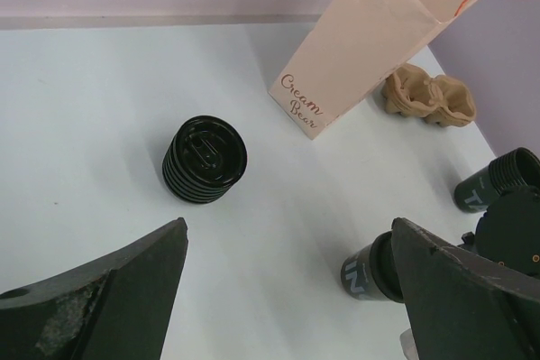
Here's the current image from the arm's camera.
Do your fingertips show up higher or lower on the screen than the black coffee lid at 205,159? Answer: lower
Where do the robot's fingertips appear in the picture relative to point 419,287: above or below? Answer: above
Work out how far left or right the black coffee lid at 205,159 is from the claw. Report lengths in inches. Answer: 3.9 inches left
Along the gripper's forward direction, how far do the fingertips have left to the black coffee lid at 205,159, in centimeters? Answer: 20.8 centimeters
